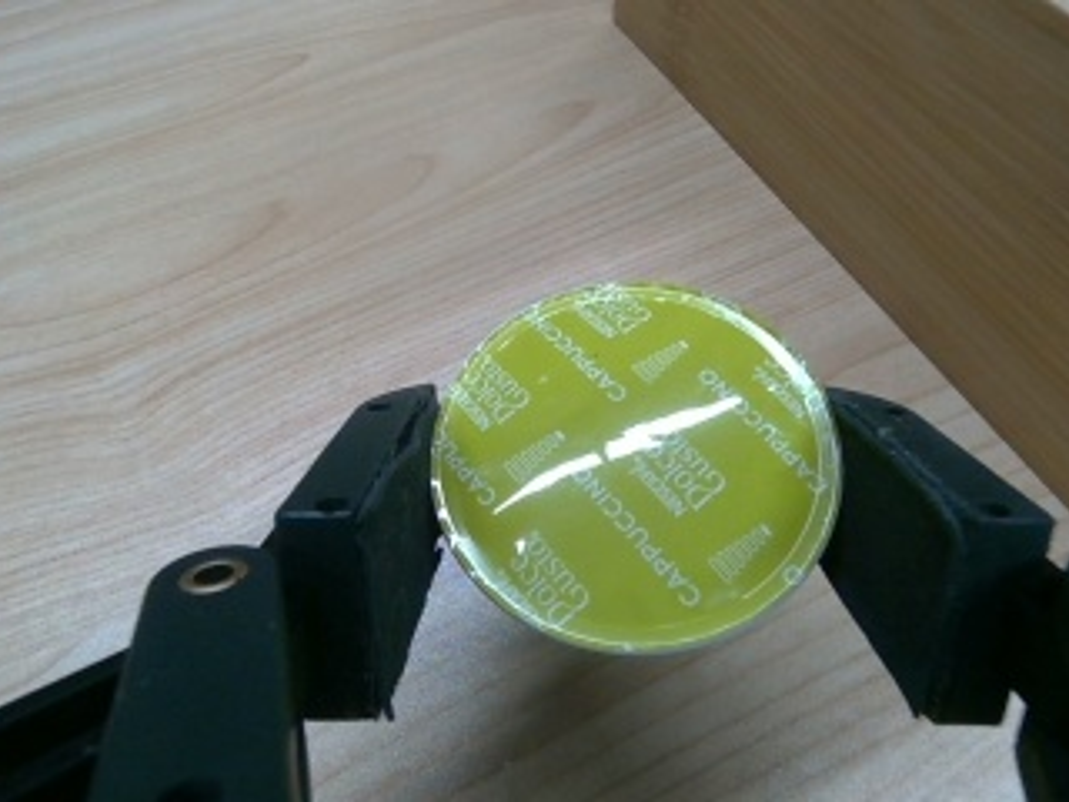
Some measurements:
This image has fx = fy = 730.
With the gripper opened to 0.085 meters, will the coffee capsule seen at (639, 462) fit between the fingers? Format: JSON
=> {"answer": true}
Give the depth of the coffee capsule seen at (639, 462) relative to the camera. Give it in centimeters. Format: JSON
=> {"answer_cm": 8.2}
